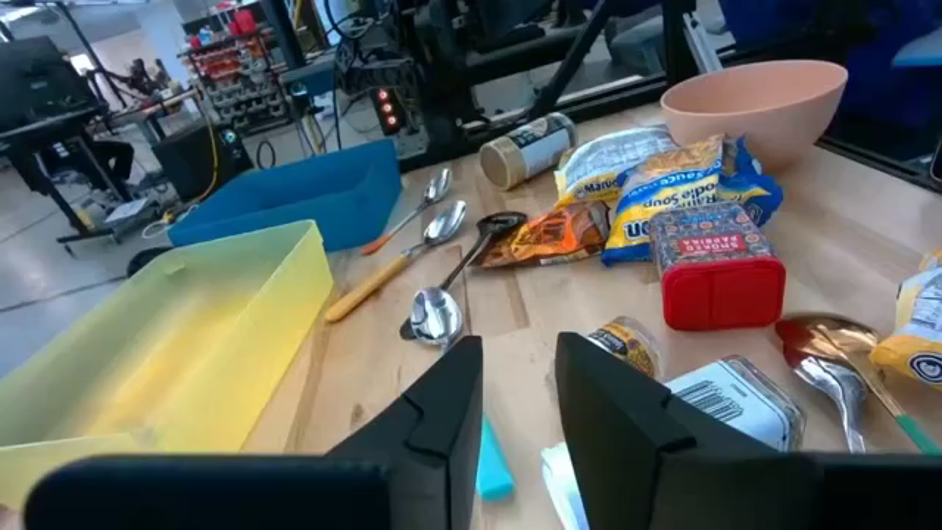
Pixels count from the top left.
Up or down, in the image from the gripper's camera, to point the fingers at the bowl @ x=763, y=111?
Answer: up
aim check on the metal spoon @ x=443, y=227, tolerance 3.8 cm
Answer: nope
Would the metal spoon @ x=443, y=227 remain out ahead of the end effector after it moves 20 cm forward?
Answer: yep
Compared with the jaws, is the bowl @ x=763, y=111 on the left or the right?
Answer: right
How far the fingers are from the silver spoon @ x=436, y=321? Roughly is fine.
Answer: 25 cm
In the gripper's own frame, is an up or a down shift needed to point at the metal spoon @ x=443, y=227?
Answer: down
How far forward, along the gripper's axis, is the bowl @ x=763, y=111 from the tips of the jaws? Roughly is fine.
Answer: 30 cm
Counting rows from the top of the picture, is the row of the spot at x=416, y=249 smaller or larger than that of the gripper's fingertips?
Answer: smaller
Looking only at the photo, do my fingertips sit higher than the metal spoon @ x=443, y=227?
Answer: nope
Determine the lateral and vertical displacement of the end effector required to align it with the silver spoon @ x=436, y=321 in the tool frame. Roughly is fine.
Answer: 4 cm left and 10 cm down
